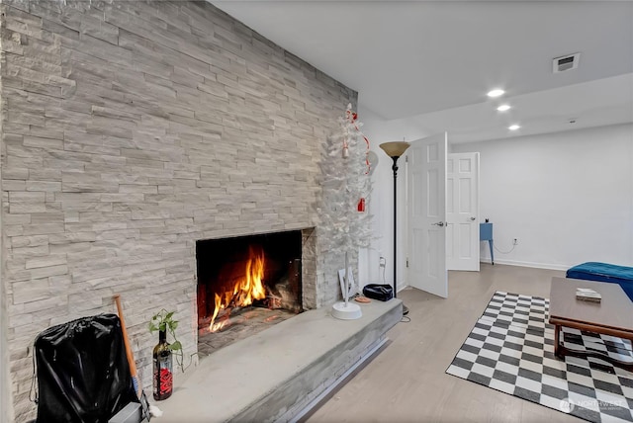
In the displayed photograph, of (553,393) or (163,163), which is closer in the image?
(163,163)

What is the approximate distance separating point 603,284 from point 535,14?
9.06 feet

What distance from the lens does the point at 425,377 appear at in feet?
6.96

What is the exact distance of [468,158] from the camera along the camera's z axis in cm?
542

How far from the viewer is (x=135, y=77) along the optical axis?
138 centimetres

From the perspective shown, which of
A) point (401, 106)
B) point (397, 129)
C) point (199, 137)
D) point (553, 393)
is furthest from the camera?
point (397, 129)

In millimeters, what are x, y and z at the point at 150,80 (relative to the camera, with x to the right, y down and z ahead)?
(-790, -625, 1427)

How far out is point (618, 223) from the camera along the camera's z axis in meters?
4.79

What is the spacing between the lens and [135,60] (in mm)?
1371

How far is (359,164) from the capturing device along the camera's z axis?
2379 millimetres

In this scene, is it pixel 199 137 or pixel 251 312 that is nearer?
pixel 199 137

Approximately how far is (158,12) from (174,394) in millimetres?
1825

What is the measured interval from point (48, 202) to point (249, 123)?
1098 mm

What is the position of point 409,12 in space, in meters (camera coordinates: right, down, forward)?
(0.54, -1.15, 1.73)

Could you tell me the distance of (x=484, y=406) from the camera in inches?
71.4

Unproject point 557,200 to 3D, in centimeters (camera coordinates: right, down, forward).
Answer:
(425, -20, 528)

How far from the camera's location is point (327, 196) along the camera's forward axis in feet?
8.15

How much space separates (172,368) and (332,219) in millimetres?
1427

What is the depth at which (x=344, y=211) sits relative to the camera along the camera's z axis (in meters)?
2.37

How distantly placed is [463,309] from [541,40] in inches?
105

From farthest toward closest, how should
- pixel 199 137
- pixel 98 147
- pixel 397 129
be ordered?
pixel 397 129, pixel 199 137, pixel 98 147

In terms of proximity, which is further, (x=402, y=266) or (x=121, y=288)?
(x=402, y=266)

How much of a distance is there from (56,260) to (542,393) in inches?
109
